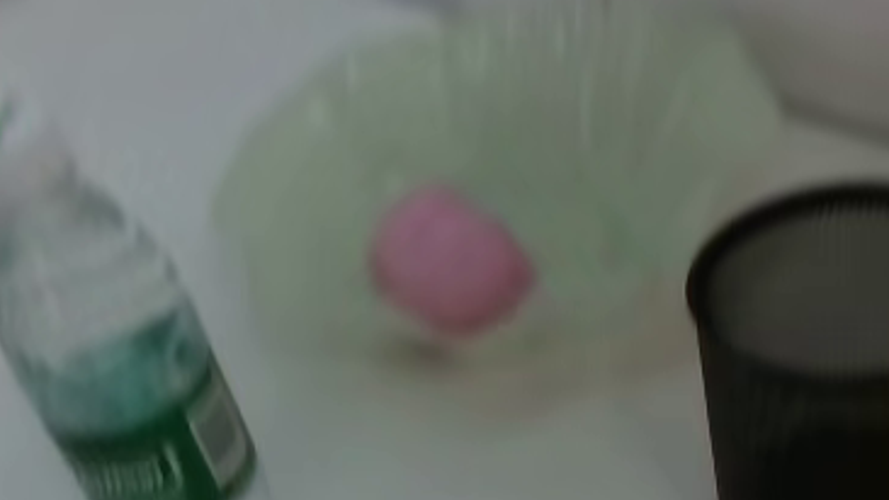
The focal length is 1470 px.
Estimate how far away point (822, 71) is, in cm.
59.1
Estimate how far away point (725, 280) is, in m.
0.411
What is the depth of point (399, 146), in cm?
62.8
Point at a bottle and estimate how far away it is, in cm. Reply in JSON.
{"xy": [112, 360], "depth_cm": 43.6}
